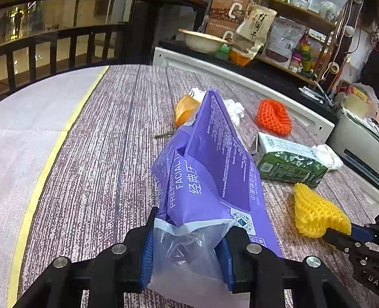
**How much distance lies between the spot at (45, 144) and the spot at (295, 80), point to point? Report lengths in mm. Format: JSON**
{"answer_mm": 882}

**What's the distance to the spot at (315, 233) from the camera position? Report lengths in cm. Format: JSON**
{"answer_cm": 17.0}

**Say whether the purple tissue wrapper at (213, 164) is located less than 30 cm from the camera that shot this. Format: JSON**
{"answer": true}

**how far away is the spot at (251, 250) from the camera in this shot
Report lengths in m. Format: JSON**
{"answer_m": 0.073}

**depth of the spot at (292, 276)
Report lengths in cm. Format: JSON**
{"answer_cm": 6.1}

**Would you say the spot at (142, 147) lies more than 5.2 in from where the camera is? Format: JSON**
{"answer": true}

